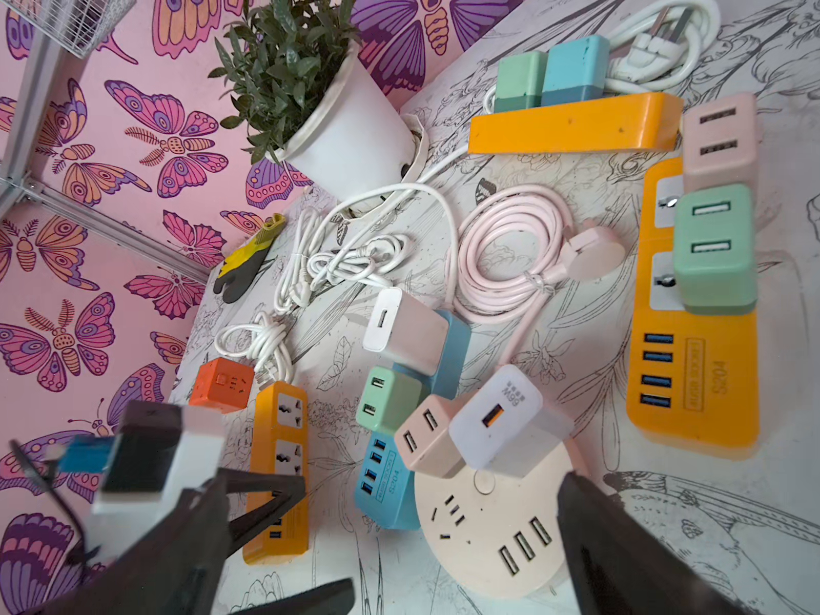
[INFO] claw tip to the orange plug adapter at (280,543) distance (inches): 11
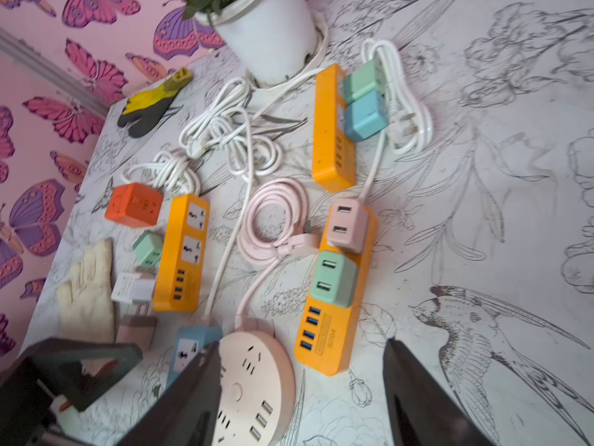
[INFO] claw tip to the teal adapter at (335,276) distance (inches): 5
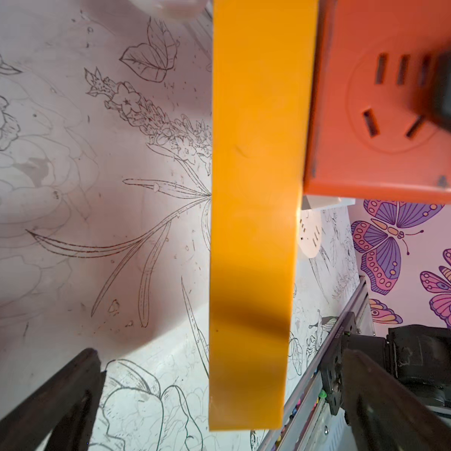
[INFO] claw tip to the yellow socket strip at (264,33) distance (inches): 4
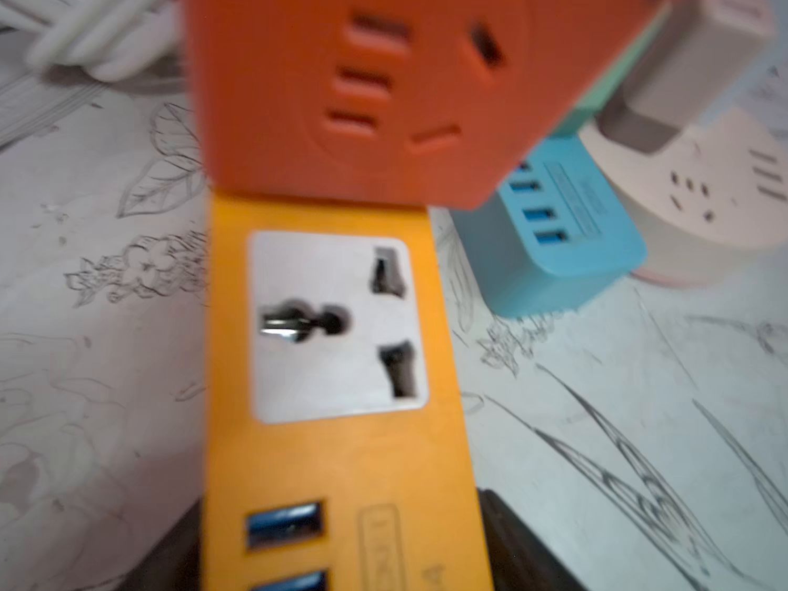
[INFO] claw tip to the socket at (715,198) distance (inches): 7
